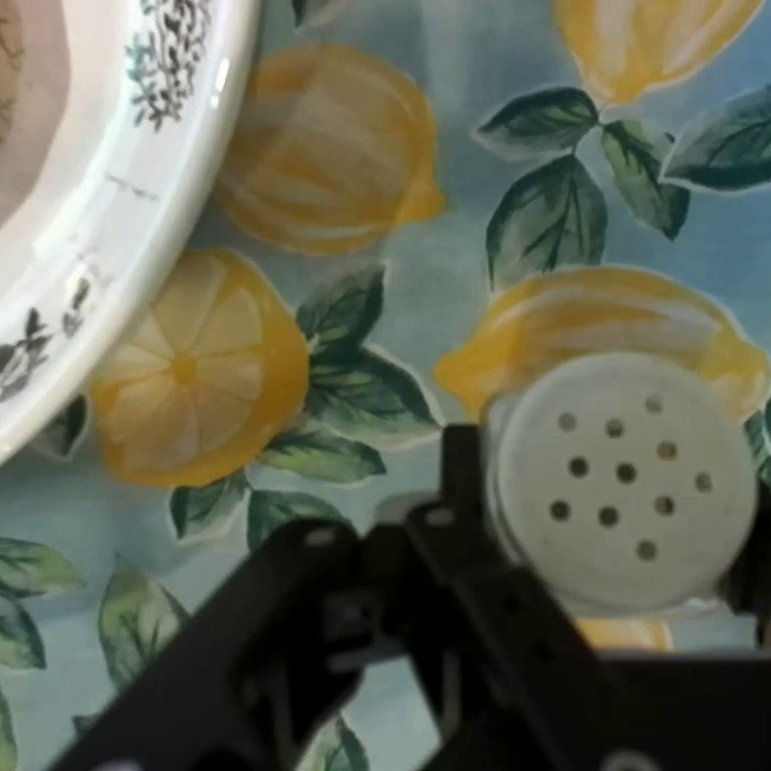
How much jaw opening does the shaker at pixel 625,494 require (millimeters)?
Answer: 47 mm
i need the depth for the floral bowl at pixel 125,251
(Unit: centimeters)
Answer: 18.5 cm
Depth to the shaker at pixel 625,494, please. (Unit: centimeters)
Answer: 13.6 cm
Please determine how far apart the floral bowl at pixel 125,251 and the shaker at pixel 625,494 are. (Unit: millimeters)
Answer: 128 mm
